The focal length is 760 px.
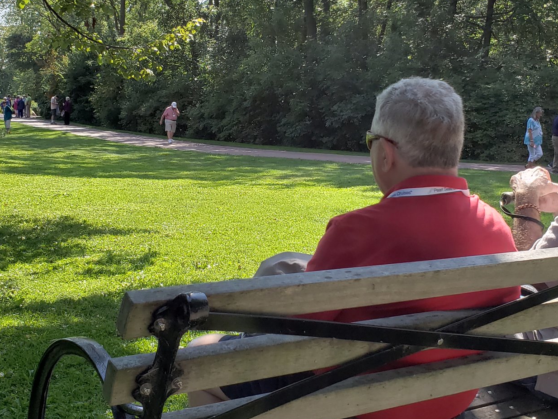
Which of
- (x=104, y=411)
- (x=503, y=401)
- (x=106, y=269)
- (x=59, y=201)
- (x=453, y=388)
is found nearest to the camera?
(x=453, y=388)

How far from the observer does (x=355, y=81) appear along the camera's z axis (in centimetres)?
2823

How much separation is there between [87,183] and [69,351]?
1284 centimetres

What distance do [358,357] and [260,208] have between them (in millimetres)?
9417

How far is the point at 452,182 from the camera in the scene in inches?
90.7

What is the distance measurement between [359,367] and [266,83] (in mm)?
29546

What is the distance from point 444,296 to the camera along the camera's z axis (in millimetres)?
2092

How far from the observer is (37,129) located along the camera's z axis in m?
39.4

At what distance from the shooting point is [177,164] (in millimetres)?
20023

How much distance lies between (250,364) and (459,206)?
886 mm

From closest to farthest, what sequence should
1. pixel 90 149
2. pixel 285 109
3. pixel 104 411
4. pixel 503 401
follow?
1. pixel 503 401
2. pixel 104 411
3. pixel 90 149
4. pixel 285 109

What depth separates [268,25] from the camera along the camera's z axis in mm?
33473

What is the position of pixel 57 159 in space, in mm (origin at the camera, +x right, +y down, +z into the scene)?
(-5988, -1359, 20472)

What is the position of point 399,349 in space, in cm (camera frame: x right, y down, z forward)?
(30, 34, 191)

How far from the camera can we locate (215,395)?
8.42 feet

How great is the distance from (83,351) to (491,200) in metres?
11.5

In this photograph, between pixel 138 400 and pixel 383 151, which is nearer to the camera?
pixel 138 400

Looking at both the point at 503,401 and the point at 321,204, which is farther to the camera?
the point at 321,204

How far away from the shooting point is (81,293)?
622 centimetres

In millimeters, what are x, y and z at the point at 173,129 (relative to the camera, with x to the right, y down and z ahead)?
(-4346, -3295, 31135)

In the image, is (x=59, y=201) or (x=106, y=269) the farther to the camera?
(x=59, y=201)

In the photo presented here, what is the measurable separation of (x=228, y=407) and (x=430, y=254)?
0.70 meters

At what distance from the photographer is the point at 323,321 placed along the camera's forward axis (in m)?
1.75
